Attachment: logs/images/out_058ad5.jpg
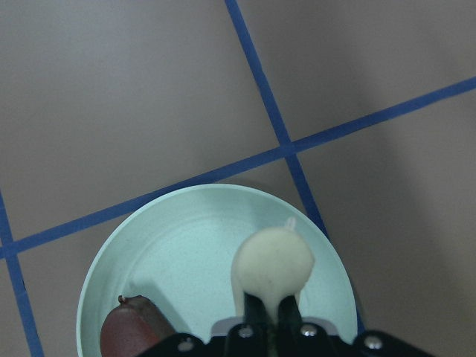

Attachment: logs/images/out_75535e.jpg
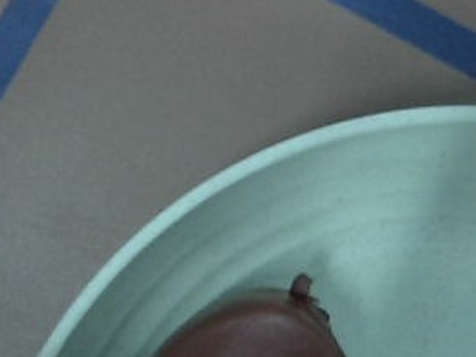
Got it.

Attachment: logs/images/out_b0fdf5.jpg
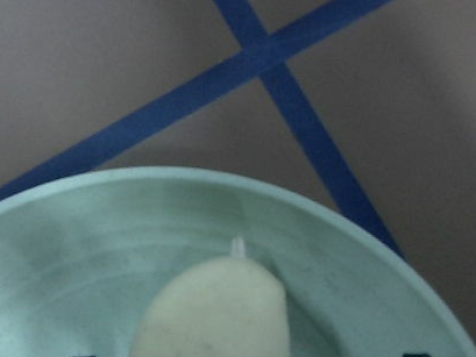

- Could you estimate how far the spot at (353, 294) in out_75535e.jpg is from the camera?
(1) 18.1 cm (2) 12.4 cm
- 1
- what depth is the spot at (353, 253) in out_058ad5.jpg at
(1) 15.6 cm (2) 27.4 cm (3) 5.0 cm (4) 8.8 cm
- 2
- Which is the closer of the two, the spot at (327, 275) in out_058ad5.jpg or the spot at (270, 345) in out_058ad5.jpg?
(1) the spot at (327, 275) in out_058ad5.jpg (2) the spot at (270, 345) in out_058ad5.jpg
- 2
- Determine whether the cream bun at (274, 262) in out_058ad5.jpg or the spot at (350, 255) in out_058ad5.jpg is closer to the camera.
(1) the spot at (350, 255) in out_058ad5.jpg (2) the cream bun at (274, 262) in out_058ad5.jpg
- 2
